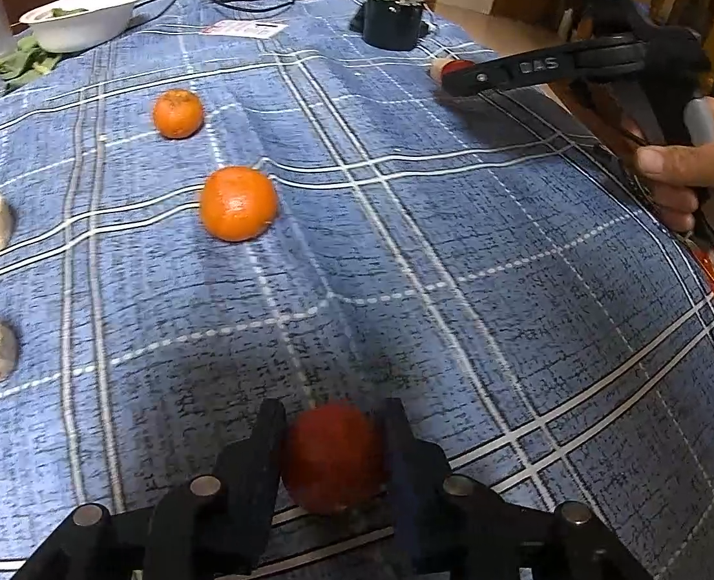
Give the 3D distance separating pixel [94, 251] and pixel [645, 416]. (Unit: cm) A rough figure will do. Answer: around 26 centimetres
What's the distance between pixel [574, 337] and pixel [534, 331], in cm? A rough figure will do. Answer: around 2 centimetres
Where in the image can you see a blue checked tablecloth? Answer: [478, 304]
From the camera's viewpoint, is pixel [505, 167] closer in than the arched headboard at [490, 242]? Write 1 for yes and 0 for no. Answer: I can't spot any arched headboard.
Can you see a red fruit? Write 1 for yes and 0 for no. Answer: 1
